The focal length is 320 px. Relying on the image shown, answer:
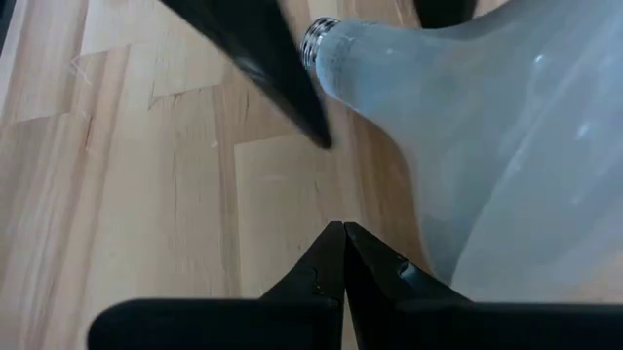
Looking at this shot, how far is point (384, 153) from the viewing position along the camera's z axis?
123mm

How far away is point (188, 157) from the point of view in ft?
0.44

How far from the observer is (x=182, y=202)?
12.8 cm

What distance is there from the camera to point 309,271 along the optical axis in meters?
0.07

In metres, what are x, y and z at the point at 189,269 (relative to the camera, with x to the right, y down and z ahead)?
(-0.046, 0.036, 0.119)

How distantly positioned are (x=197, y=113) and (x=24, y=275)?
9.5cm

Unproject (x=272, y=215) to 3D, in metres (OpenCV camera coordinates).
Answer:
(-0.015, 0.016, 0.121)

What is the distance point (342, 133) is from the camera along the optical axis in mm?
128

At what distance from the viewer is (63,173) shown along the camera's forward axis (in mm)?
141

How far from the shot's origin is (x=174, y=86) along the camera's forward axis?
14.9cm

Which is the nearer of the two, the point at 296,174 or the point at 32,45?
the point at 296,174

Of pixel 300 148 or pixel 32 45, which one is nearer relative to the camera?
pixel 300 148

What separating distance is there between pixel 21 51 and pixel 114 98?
0.234ft

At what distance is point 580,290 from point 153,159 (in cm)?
16.6

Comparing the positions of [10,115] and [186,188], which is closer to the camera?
[186,188]

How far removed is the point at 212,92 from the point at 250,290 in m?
0.09

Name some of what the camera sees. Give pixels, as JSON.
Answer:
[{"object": "globe", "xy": [507, 157]}]

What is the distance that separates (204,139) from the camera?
137 mm
